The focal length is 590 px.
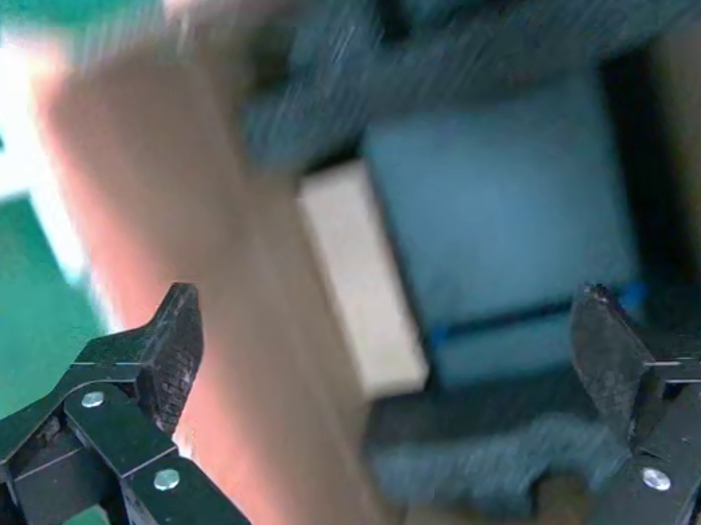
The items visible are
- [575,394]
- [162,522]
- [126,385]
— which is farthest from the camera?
[575,394]

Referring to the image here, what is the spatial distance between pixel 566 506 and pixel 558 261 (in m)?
0.186

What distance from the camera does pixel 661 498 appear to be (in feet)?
0.265

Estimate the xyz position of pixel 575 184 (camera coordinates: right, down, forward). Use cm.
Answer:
(17.2, -6.0, 44.8)

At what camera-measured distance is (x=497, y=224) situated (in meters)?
0.470

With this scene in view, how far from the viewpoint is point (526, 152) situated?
0.446 metres

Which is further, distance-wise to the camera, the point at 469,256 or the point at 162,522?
the point at 469,256

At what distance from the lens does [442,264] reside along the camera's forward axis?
49.2 cm

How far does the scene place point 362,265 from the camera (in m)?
0.469

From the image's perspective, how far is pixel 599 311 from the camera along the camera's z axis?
0.470ft

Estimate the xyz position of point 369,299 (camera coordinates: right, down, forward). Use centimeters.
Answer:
(1.5, 3.0, 47.8)

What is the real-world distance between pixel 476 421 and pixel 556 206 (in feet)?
0.580

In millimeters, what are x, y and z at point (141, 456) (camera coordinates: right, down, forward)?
(-33, 31, 91)

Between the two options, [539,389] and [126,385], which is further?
[539,389]

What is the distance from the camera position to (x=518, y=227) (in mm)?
468

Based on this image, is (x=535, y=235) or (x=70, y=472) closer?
(x=70, y=472)

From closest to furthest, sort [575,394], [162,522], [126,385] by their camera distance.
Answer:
[162,522] → [126,385] → [575,394]

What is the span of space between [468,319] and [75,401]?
16.91 inches

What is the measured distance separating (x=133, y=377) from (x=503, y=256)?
402mm

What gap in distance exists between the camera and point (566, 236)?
0.463 m

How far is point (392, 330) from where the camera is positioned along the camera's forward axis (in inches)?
19.09

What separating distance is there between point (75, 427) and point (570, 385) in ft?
1.319

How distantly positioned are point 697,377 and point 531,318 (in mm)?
390
